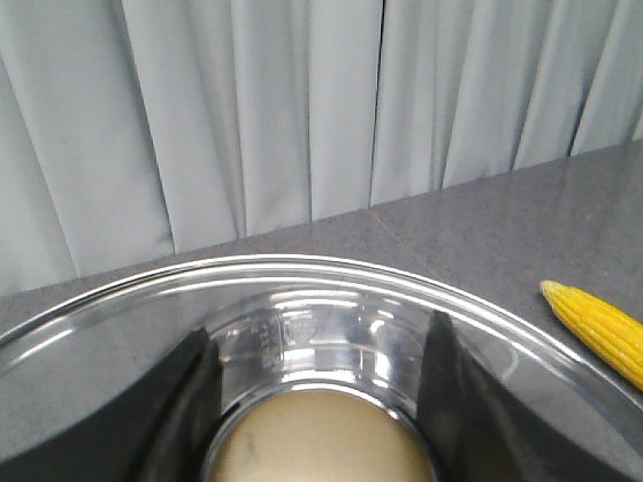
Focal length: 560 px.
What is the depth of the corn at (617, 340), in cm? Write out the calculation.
Physical size: about 4.9 cm
Edges: (604, 360), (633, 319)
Size in pixels = sqrt((633 - 604)^2 + (360 - 319)^2) = 50 px
Depth = focal length * physical size / size in pixels = 560 * 4.9 / 50 = 54.9 cm
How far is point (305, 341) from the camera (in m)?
0.201
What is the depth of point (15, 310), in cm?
62.9
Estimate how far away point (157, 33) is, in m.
0.561
